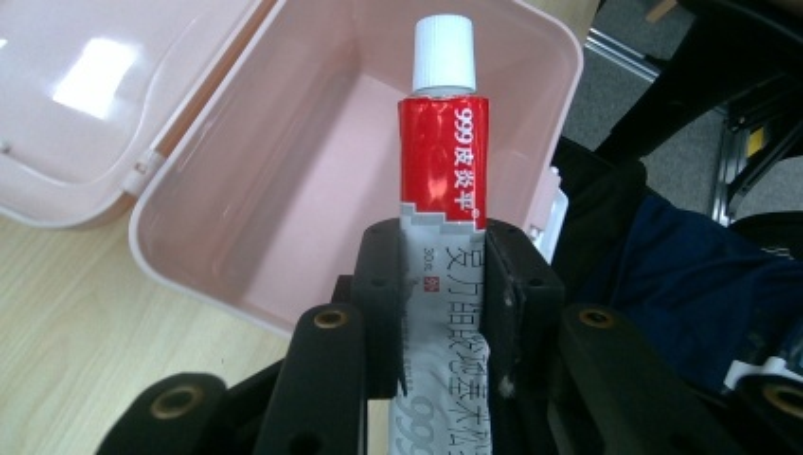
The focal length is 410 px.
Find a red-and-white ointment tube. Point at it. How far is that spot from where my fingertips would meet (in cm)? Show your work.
Where the fingertips would meet: at (438, 251), depth ~ 11.2 cm
Red-and-white ointment tube: at (438, 414), depth ~ 9.6 cm
Forward = object depth - fingertip depth = 9.6 - 11.2 = -1.6 cm
Right of the fingertips ~ -0.2 cm
Down from the fingertips ~ 3.7 cm
Distance = sqrt(forward**2 + right**2 + down**2) = sqrt((-1.6)**2 + (-0.2)**2 + 3.7**2) = 4.0 cm
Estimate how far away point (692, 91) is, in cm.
45.4
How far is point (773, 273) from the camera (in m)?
0.366
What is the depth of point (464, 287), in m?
0.096
